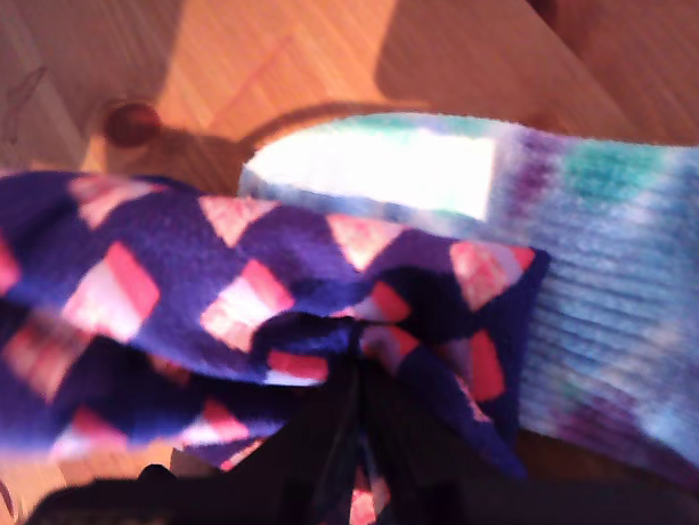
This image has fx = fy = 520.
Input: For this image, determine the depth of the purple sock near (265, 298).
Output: About 11.0 cm
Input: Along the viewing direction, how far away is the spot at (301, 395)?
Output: About 12.4 cm
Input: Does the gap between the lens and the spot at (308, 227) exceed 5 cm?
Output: Yes
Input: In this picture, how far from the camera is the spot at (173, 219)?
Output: About 11.4 cm
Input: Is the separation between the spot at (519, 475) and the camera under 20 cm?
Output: Yes
